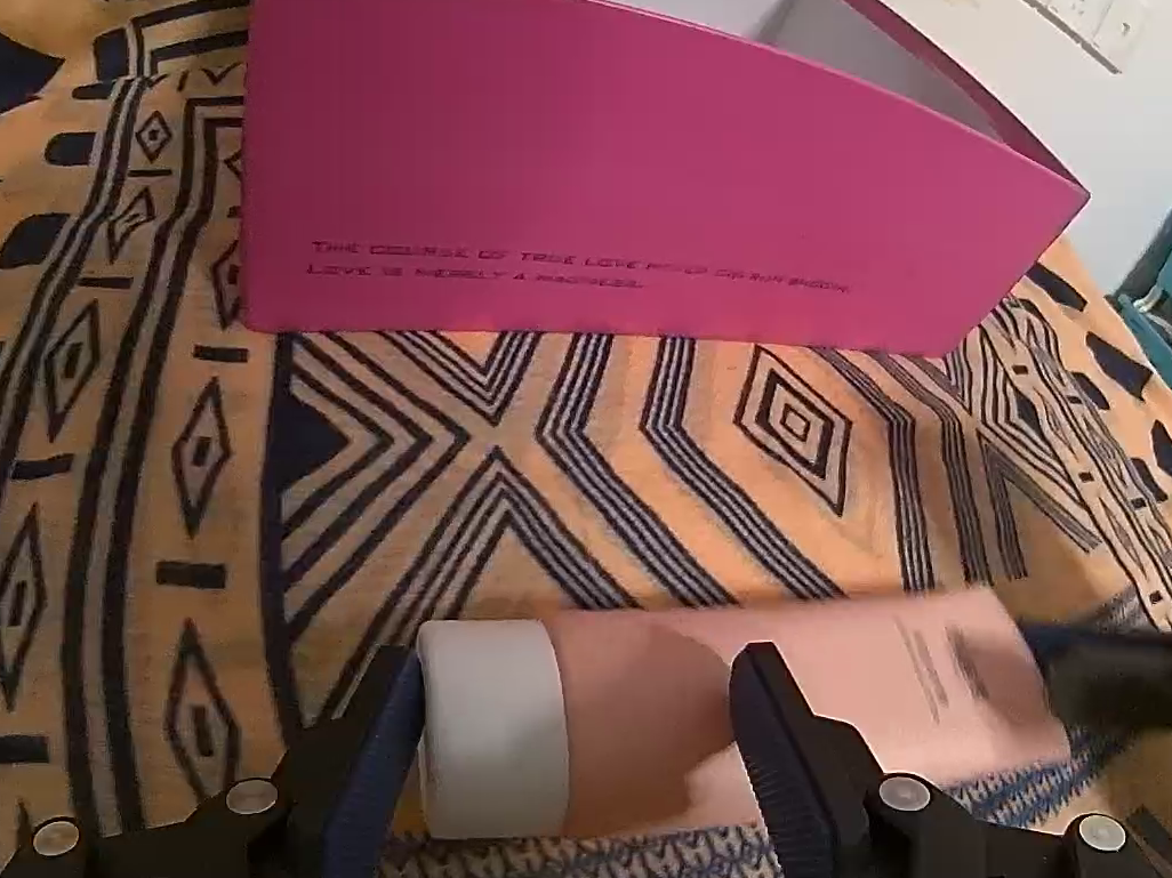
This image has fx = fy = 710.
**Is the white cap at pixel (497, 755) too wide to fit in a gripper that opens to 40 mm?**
no

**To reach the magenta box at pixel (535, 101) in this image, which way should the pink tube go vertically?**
up

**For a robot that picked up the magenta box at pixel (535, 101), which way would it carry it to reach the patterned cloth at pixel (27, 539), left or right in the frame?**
left

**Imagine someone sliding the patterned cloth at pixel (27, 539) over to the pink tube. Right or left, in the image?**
right

